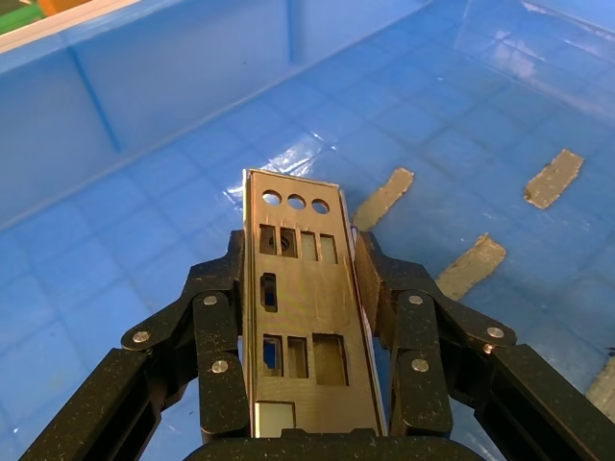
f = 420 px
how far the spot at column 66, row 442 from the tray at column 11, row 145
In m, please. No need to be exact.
0.20 meters.
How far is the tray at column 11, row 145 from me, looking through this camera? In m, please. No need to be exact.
0.21 meters.
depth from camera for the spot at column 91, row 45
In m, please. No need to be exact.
0.21 meters.
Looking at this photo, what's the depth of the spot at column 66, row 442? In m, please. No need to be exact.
0.07 meters.
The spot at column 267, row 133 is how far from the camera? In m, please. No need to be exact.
0.28 meters.
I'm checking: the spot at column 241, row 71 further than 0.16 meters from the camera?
Yep.
